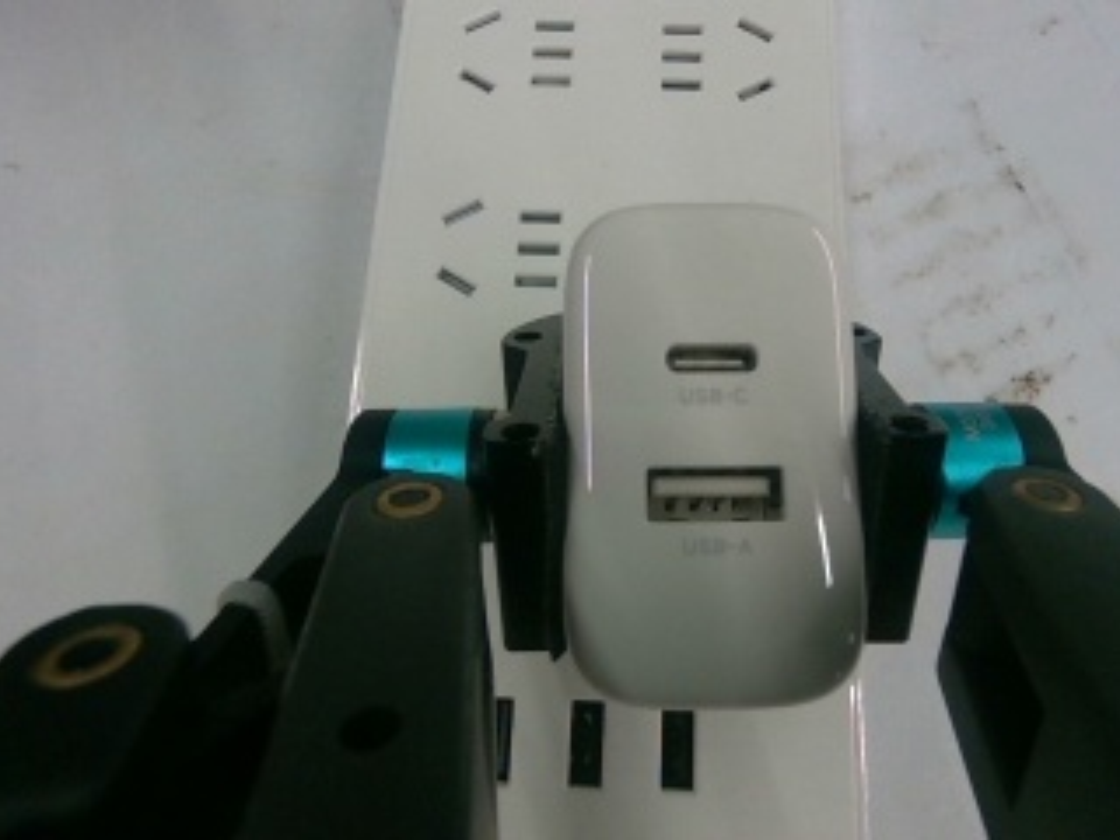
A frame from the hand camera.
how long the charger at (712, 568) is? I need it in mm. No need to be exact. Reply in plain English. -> Somewhere around 59 millimetres.
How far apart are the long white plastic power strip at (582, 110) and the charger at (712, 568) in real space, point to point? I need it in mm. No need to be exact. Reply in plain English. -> My estimate is 98 millimetres.
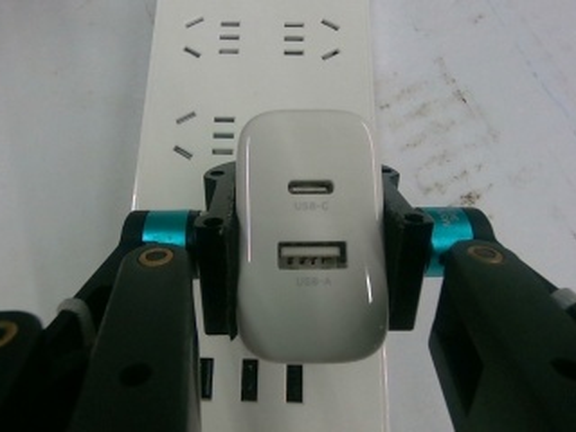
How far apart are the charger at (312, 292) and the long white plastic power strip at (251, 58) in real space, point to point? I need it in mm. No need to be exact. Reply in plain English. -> My estimate is 101 millimetres.
